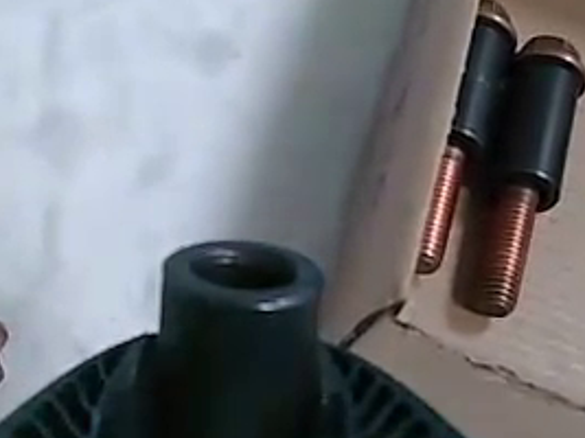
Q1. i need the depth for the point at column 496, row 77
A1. 24.4 cm

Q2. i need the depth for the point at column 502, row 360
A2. 22.8 cm

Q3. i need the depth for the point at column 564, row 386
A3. 23.0 cm

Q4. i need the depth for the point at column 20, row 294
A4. 20.8 cm

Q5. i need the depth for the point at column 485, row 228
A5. 23.4 cm

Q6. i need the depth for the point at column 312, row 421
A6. 12.2 cm

